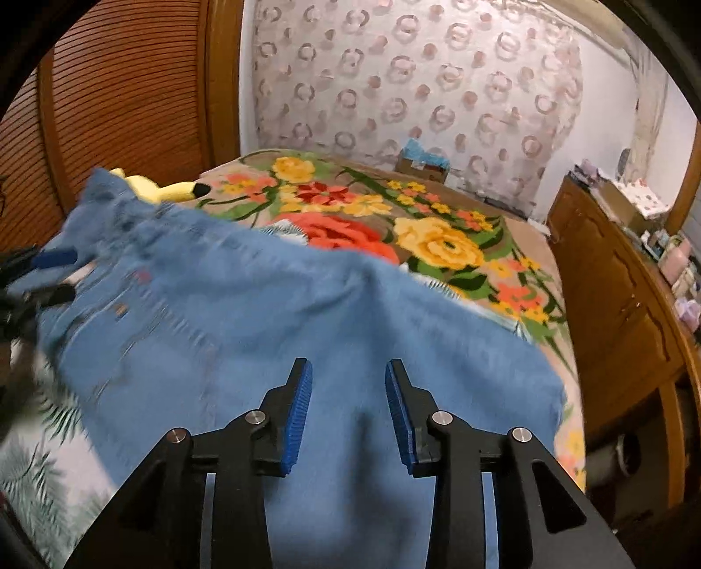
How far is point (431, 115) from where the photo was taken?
53.53 inches

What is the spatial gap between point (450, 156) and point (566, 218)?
34.62 inches

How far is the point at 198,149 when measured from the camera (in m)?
0.90

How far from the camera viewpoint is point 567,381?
1.610ft

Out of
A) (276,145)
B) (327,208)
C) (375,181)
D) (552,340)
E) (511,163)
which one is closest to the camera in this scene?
(552,340)

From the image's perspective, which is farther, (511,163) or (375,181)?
(511,163)

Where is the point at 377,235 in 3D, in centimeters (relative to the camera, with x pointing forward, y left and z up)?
(73.7, -7.6, 17.2)

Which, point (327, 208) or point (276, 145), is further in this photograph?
point (276, 145)

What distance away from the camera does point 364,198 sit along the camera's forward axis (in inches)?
35.67

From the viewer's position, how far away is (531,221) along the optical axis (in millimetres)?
1513

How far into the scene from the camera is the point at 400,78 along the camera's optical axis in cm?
123.8

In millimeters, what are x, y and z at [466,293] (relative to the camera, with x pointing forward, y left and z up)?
(624, -287, 11)

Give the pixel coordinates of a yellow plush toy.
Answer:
[156,191]

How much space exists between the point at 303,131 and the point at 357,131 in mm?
382

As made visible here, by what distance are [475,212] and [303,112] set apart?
1.35 metres

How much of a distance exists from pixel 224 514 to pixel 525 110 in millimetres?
1961

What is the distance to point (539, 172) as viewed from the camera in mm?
1338

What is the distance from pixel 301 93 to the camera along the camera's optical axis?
4.674 ft
